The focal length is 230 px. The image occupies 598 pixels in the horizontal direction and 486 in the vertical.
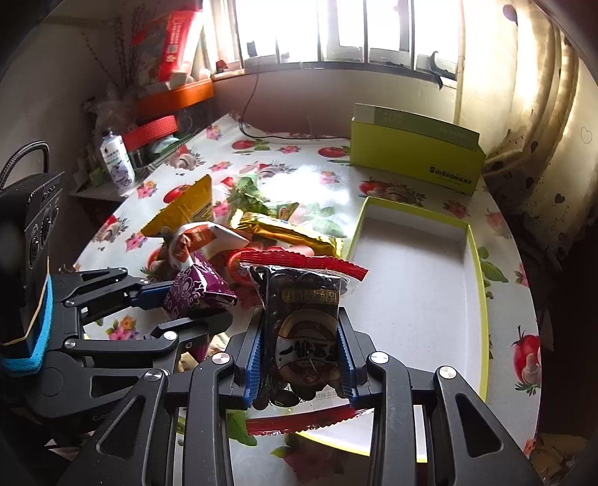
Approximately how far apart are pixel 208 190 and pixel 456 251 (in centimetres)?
33.7

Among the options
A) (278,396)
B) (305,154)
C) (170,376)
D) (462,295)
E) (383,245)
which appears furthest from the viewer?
(305,154)

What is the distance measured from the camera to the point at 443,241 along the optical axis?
0.889 feet

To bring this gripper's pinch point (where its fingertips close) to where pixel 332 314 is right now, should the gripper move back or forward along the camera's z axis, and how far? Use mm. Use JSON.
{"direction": "back", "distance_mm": 27}

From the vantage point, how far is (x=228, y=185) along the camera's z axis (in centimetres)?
32.5

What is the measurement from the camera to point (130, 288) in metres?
0.133

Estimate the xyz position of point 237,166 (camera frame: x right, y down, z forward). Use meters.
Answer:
(-0.133, -0.192, 0.467)

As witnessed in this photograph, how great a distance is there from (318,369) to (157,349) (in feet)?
0.265

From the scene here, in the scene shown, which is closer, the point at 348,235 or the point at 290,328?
the point at 290,328

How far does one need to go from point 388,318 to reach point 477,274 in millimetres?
120

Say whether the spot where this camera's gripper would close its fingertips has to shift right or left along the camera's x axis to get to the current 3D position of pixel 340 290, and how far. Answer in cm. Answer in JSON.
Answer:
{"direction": "right", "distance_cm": 2.1}

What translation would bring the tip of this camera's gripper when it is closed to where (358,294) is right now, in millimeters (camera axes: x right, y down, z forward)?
(62, 5, 102)

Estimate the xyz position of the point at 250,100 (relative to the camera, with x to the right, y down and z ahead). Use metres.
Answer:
(-0.168, -0.538, 0.662)

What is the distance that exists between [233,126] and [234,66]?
1.031ft

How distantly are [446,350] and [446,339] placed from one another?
13 mm

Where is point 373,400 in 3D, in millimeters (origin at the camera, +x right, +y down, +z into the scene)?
(26, 50, 64)

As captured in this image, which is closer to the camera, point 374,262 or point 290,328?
point 290,328

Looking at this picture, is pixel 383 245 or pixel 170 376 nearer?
pixel 170 376

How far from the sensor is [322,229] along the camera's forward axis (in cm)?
30.7

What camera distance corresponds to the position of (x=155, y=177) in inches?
17.57

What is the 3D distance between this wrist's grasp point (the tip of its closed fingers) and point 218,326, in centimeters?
5.5

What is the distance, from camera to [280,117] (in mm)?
688

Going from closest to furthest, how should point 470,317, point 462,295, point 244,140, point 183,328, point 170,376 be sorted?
point 170,376 < point 183,328 < point 470,317 < point 462,295 < point 244,140

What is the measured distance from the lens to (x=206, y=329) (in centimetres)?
12.7

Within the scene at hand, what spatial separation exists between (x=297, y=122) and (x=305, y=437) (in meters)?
0.802

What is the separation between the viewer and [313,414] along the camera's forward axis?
86 mm

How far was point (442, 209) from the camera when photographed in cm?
32.9
